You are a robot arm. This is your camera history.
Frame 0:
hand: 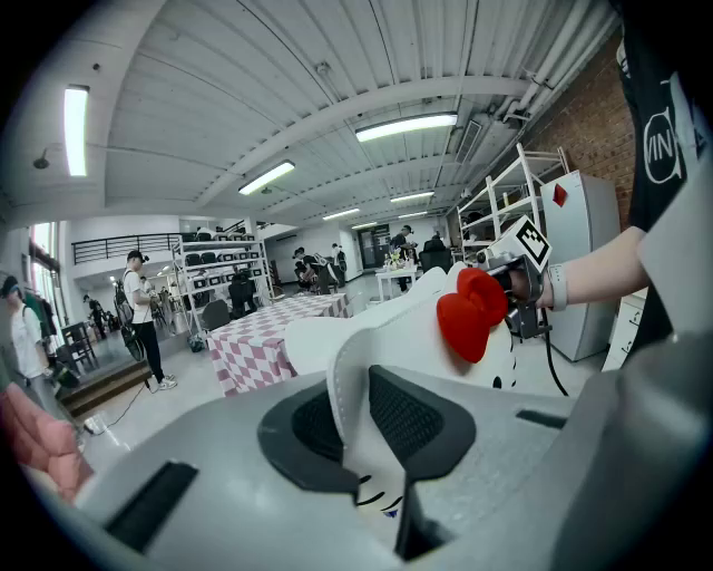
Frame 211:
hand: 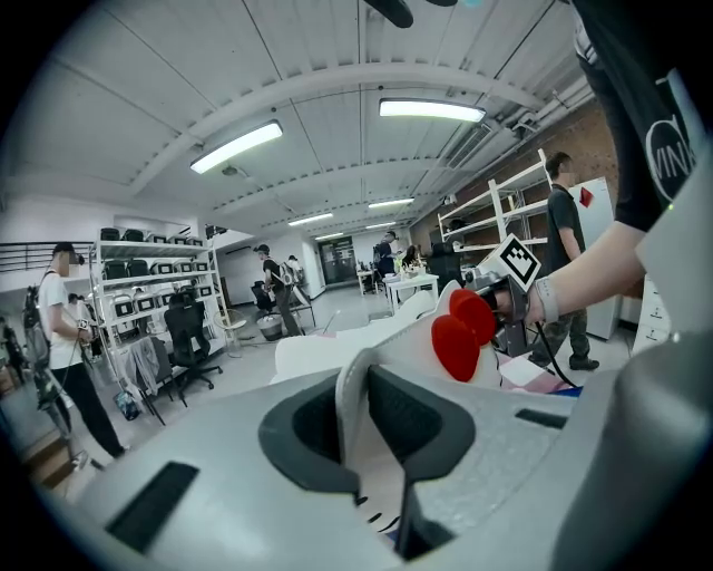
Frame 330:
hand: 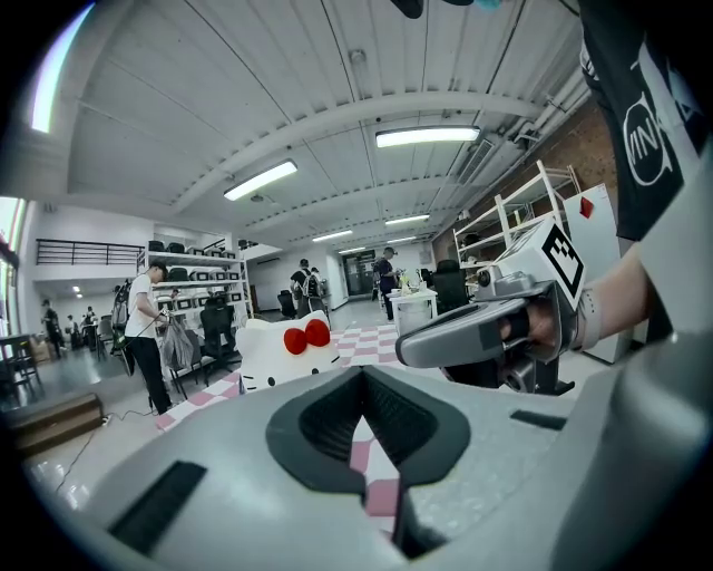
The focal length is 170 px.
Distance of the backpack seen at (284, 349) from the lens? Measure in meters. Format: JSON {"answer_m": 0.35}
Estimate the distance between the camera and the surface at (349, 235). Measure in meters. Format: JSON {"answer_m": 5.14}
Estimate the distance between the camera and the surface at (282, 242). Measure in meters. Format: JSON {"answer_m": 4.96}
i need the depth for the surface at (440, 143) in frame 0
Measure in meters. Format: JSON {"answer_m": 2.34}
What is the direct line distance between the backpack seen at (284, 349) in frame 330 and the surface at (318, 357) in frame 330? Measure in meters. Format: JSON {"answer_m": 0.08}
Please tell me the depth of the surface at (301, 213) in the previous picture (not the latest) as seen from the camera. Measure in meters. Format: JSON {"answer_m": 4.49}
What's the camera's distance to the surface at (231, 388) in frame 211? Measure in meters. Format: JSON {"answer_m": 1.50}
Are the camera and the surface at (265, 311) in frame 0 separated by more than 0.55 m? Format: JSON {"answer": true}
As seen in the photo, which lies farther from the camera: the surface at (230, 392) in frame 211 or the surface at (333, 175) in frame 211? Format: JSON {"answer": "surface at (333, 175) in frame 211"}
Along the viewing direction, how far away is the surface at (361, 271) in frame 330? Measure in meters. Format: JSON {"answer_m": 5.36}
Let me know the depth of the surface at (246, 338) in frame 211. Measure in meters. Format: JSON {"answer_m": 3.04}
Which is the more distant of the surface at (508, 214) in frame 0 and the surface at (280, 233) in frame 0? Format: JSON {"answer": "surface at (280, 233) in frame 0"}
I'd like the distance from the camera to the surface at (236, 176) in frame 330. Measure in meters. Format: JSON {"answer_m": 1.99}
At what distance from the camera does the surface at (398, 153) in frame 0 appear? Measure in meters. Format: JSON {"answer_m": 2.69}
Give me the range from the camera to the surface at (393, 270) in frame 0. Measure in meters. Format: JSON {"answer_m": 2.57}
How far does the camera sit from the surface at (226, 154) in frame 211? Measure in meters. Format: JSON {"answer_m": 1.29}
